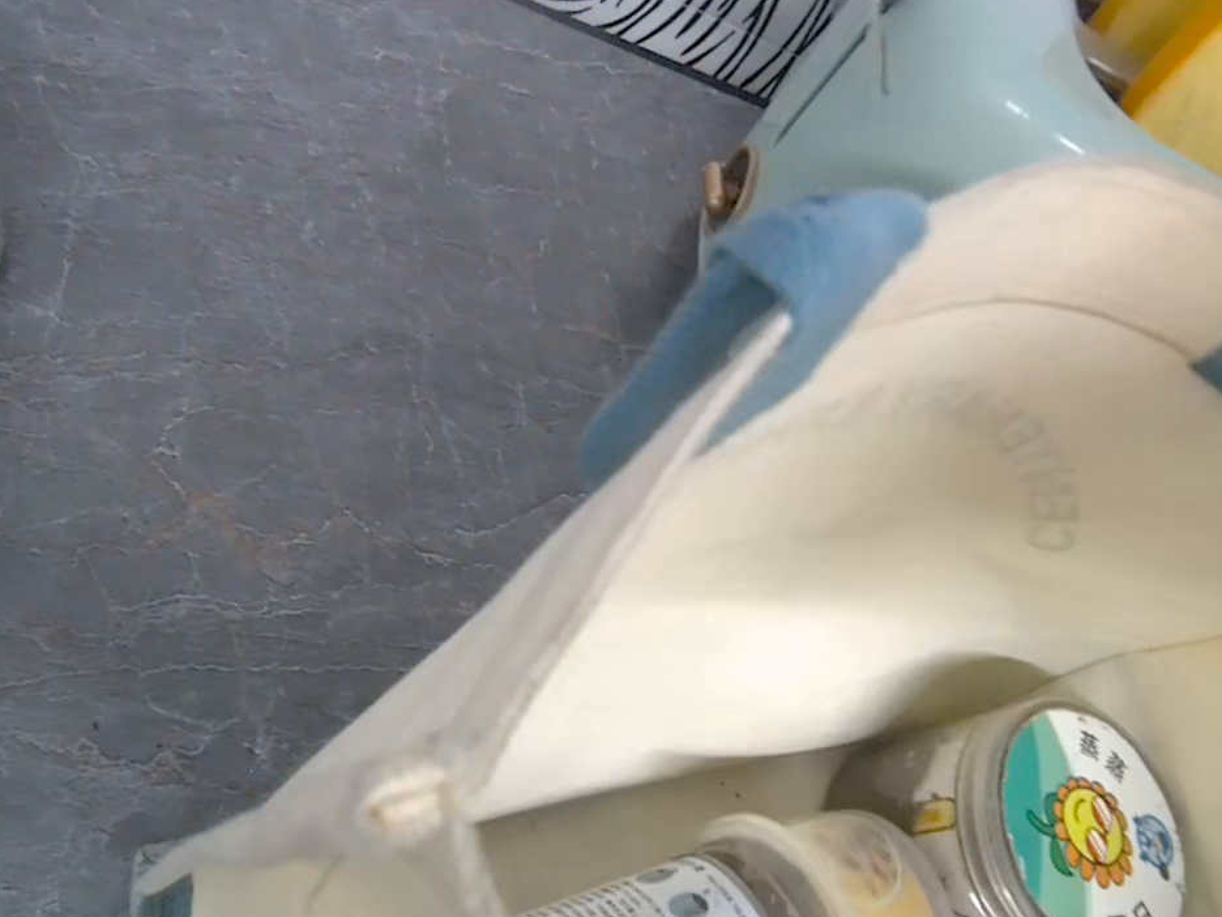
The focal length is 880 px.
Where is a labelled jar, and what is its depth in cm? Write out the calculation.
Location: (1029, 802)
Endpoints: (953, 905), (1140, 751)
Span in pixels = √((1140 - 953)² + (905 - 751)²) = 242 px
Real span ≈ 7.2 cm
Distance = focal length × real span / span in pixels = 880 × 7.2 / 242 = 26.2 cm
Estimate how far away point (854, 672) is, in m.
0.26
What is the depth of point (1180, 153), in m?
0.30
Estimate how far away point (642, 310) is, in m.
0.40
